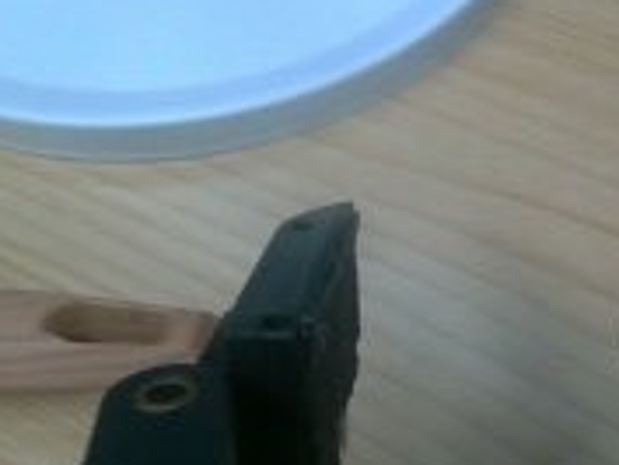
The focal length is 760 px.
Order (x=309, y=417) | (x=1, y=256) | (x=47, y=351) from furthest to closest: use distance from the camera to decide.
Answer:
(x=1, y=256) → (x=47, y=351) → (x=309, y=417)

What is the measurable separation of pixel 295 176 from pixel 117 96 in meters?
0.046

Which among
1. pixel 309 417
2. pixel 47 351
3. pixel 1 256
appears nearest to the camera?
pixel 309 417

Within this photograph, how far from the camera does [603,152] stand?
0.569ft

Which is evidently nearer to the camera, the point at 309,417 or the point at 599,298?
the point at 309,417

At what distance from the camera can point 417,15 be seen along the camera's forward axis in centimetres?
18.9

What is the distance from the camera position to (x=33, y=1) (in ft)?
0.686

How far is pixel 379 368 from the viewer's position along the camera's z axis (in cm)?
15.2

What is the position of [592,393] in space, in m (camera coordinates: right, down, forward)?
(0.056, 0.032, 0.143)

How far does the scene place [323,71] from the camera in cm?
18.2

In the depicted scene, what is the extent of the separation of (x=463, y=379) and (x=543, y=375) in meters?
0.016

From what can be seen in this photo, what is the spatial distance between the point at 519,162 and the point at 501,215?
16 millimetres

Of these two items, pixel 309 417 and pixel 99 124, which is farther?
pixel 99 124

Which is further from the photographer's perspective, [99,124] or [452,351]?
[99,124]

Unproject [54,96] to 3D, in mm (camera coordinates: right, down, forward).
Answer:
(-59, -32, 188)

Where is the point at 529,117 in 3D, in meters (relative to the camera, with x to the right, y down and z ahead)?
(0.054, -0.028, 0.182)

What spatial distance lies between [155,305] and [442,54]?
95 millimetres

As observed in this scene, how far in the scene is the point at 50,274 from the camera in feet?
0.570

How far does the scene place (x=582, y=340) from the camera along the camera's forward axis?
149 mm

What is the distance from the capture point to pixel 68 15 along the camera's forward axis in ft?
0.672

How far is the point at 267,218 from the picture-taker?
0.175 metres

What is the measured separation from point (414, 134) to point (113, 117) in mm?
70

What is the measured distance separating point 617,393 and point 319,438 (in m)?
0.088
